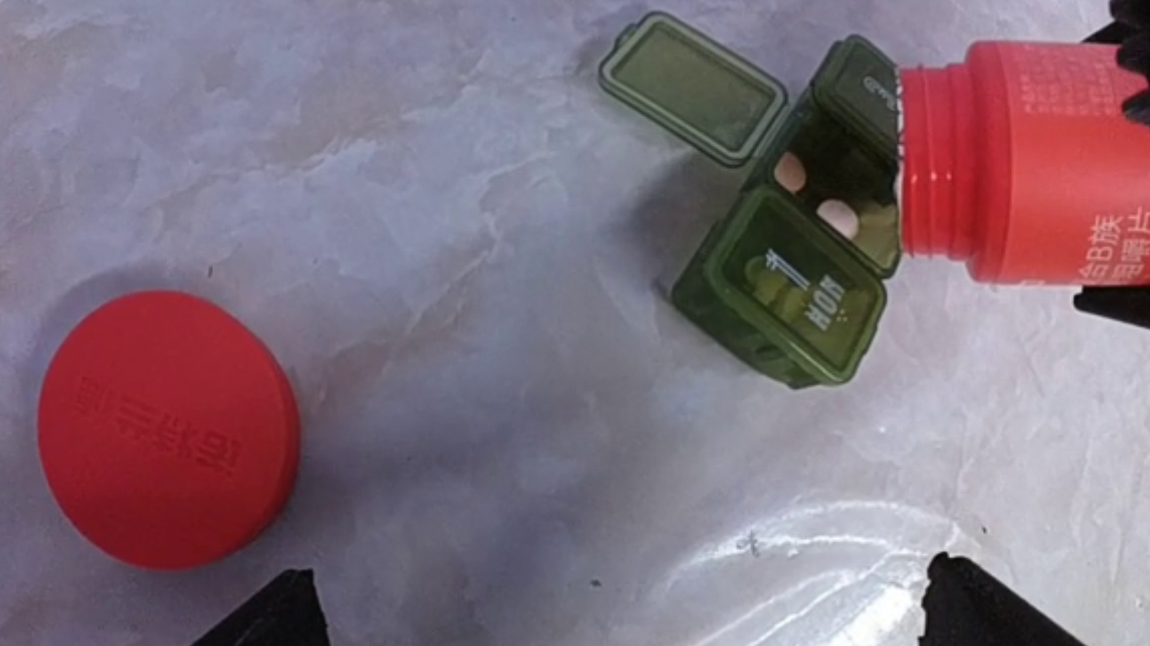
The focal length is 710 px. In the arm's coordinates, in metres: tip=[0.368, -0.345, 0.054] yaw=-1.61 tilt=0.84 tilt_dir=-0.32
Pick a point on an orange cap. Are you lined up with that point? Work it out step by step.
Orange cap: pixel (165, 402)
Where the gripper would land if it went straight down: (557, 580)
Error right in the image ≈ -0.077 m
Error up in the image ≈ 0.029 m
Image right, in the arm's axes = (cos(yaw), sin(yaw)) = (cos(-1.61), sin(-1.61)) = (-0.039, -0.999)
Image up, in the arm's axes = (-sin(yaw), cos(yaw)) = (0.999, -0.039)
Move = error right · image right + error up · image up = -0.077 · (-0.039, -0.999) + 0.029 · (0.999, -0.039) = (0.032, 0.076) m
Goal = tip + move = (0.368, -0.345) + (0.032, 0.076) = (0.400, -0.269) m
Length of the move = √(0.032² + 0.076²) = 0.082 m
Lined up (within 0.02 m)? 0.082 ≥ 0.02, so no
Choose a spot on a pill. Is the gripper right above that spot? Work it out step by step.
Pill: pixel (789, 171)
Where the gripper would land if it went straight down: (557, 580)
Error right in the image ≈ 0.046 m
Error up in the image ≈ 0.086 m
Image right, in the arm's axes = (cos(yaw), sin(yaw)) = (cos(-1.61), sin(-1.61)) = (-0.039, -0.999)
Image up, in the arm's axes = (-sin(yaw), cos(yaw)) = (0.999, -0.039)
Move = error right · image right + error up · image up = 0.046 · (-0.039, -0.999) + 0.086 · (0.999, -0.039) = (0.084, -0.049) m
Goal = tip + move = (0.368, -0.345) + (0.084, -0.049) = (0.452, -0.394) m
Length of the move = √(0.084² + (-0.049)²) = 0.097 m
Lined up (within 0.02 m)? 0.097 ≥ 0.02, so no
